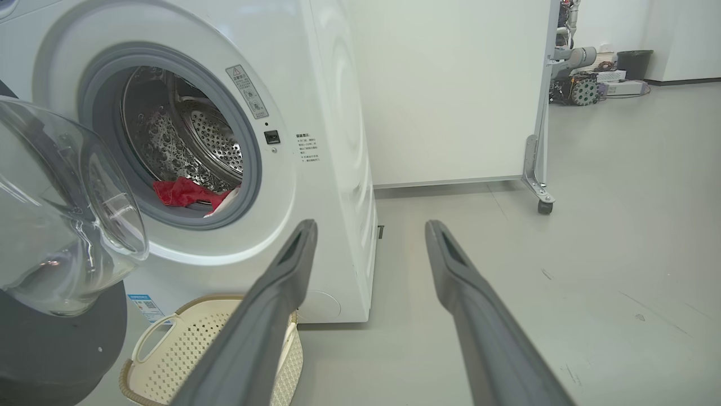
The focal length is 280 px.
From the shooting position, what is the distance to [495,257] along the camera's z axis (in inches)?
29.97

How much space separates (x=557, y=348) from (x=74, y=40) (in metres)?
0.955

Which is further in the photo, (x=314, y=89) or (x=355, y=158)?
(x=355, y=158)

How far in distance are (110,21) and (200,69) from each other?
0.134 metres

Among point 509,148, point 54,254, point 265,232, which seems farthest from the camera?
point 509,148

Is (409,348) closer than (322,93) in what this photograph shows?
No

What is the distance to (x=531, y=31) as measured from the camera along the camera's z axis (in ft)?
2.405

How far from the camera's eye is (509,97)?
836mm

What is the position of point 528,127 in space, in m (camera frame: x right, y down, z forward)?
(0.546, -0.310, 0.884)

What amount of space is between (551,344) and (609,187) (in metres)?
0.781

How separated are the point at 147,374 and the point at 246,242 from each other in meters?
0.289

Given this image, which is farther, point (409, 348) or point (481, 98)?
point (481, 98)

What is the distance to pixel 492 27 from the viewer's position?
0.737 metres

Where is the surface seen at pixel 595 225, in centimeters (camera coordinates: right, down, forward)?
(71.3, 1.0, 81.1)

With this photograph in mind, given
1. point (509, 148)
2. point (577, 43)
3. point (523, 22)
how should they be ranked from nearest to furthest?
point (523, 22), point (509, 148), point (577, 43)

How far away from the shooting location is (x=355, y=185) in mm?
571

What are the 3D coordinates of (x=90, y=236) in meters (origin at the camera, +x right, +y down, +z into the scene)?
(-0.328, 0.018, 0.322)

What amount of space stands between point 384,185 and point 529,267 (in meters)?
0.558

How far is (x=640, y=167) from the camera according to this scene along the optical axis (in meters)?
1.063

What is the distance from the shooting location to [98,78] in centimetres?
40.4

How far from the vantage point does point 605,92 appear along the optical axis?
1.941 m

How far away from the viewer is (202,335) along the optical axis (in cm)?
59.5

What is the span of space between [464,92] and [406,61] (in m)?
0.203
